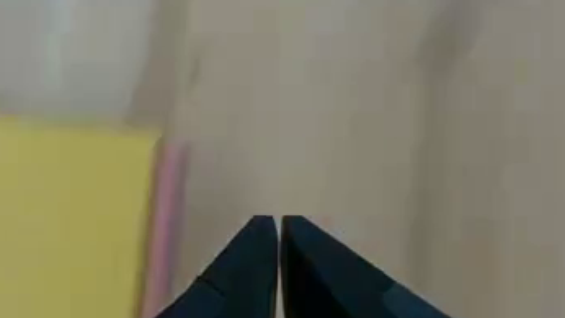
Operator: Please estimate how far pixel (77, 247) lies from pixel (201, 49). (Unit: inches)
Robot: 3.3
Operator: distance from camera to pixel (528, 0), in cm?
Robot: 21.3
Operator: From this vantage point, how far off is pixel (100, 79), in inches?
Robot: 7.5
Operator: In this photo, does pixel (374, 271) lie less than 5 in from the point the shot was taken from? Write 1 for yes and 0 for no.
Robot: 1
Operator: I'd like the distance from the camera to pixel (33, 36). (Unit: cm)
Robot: 18.9
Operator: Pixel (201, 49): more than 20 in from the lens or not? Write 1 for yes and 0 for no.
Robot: 0
